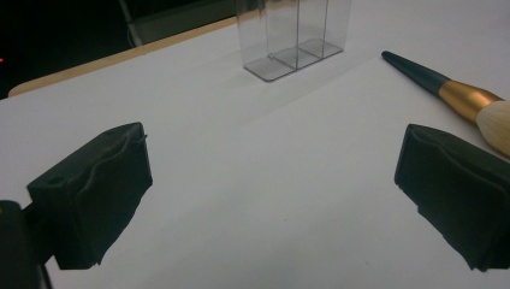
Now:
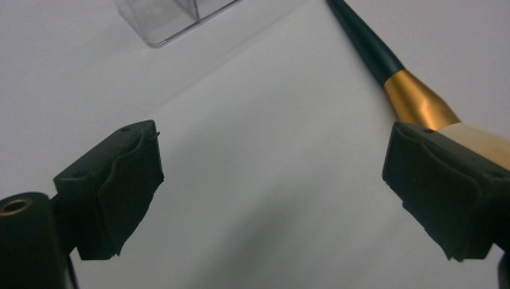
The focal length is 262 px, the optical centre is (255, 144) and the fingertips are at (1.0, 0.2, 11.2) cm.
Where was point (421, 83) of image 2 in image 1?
[467, 84]
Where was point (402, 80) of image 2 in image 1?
[451, 85]
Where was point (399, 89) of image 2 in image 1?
[450, 90]
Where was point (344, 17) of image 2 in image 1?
[398, 63]
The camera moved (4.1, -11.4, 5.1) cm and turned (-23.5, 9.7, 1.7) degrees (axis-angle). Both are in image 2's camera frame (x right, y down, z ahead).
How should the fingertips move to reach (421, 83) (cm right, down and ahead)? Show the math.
Same point in image 1: (467, 84)
Lens distortion: small
With the camera's turn undone = (467, 84) rotated by (23.5, -9.7, -1.7) degrees = (430, -39)
Parallax in y = -39 - 83 = -122 px
Pixels from centre = -39 - 144 = -183 px
Depth = (focal length · move down - pixels from centre · move ahead) / parallax = (262 · (-11.4) - (-183) · 5.1) / (-122) = (-2986.8 - (-933.3)) / (-122) = -2053.5 / (-122) = 16.8 cm
Right of the camera = (x - centre x) · depth / focal length = (421 - 255) · 16.8 / 262 = 10.6 cm
Down from the camera = (y - centre y) · depth / focal length = (83 - 144) · 16.8 / 262 = -3.9 cm
Offset = (right, down, depth) - fingertips = (10.6, -3.9, 16.8) - (1.0, 0.2, 11.2) = (9.6, -4.1, 5.6) cm
Between the fingers? no
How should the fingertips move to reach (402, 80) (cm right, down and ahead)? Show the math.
Same point in image 1: (451, 85)
Lens distortion: small
With the camera's turn undone = (451, 85) rotated by (23.5, -9.7, -1.7) degrees = (415, -38)
Parallax in y = -38 - 80 = -118 px
Pixels from centre = -38 - 144 = -182 px
Depth = (focal length · move down - pixels from centre · move ahead) / parallax = (262 · (-11.4) - (-182) · 5.1) / (-118) = (-2986.8 - (-928.2)) / (-118) = -2058.6 / (-118) = 17.4 cm
Right of the camera = (x - centre x) · depth / focal length = (402 - 255) · 17.4 / 262 = 9.8 cm
Down from the camera = (y - centre y) · depth / focal length = (80 - 144) · 17.4 / 262 = -4.3 cm
Offset = (right, down, depth) - fingertips = (9.8, -4.3, 17.4) - (1.0, 0.2, 11.2) = (8.8, -4.5, 6.2) cm
Between the fingers? no
